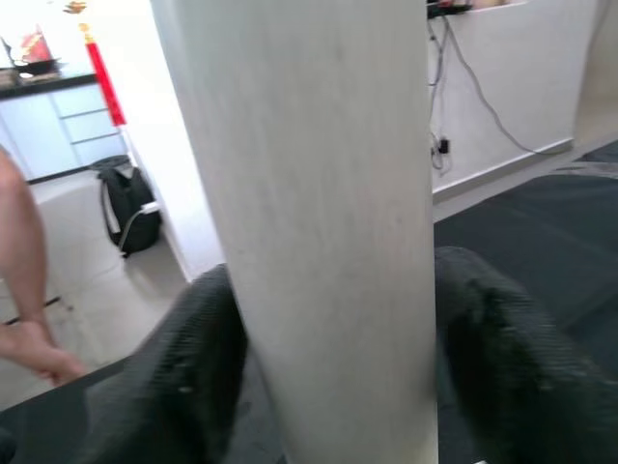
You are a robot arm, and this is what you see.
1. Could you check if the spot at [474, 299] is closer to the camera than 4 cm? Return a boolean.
False
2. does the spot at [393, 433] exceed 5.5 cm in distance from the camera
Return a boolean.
True
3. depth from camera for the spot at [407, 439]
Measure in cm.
Its depth is about 7.6 cm.
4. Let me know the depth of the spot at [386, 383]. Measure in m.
0.069 m.
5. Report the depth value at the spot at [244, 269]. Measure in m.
0.063 m or so.
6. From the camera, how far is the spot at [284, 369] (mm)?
It's 69 mm away.
